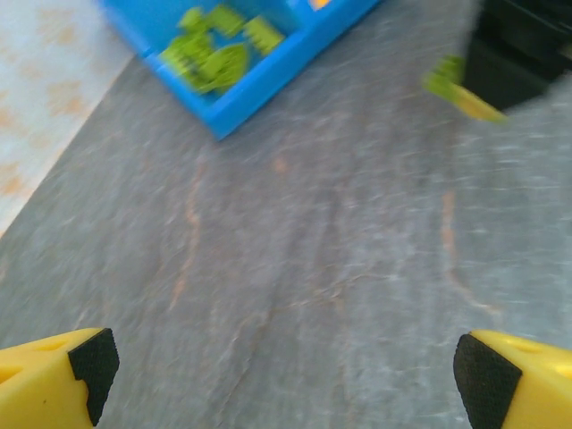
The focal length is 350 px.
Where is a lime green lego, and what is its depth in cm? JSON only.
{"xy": [264, 37], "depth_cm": 41.4}
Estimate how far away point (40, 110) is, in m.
0.485
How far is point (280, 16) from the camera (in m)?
0.382
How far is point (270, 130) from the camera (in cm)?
40.1
